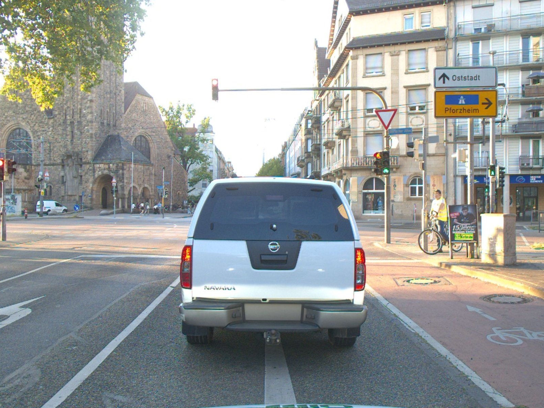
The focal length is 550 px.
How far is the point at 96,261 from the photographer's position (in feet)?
45.0

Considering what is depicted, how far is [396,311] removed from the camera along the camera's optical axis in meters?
7.81

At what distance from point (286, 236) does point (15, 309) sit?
4.75 meters

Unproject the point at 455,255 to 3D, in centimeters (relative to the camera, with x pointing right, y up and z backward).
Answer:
(466, -124, -1385)

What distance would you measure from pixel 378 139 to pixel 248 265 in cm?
4712

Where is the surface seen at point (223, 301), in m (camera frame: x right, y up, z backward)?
(-0.44, -0.86, -5.05)

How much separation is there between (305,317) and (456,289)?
17.0 feet

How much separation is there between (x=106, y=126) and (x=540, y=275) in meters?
76.3

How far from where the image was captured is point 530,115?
45877 millimetres

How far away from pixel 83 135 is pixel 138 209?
13.1m

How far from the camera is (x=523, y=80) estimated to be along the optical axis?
151ft

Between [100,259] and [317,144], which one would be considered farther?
[317,144]

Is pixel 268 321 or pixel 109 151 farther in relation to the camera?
pixel 109 151

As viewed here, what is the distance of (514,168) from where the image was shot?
152ft

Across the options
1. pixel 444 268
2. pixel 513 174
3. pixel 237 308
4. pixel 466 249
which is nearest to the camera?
pixel 237 308

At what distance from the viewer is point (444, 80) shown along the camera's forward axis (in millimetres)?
13202

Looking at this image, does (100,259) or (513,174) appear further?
(513,174)

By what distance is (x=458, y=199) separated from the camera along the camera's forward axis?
4791cm

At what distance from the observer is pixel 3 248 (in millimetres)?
19463

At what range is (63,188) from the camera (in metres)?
78.5

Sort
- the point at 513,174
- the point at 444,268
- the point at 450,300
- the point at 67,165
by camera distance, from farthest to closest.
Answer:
1. the point at 67,165
2. the point at 513,174
3. the point at 444,268
4. the point at 450,300

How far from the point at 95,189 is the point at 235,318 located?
7625 centimetres

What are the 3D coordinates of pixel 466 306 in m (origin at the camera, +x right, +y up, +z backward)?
(2.79, -1.40, -7.83)
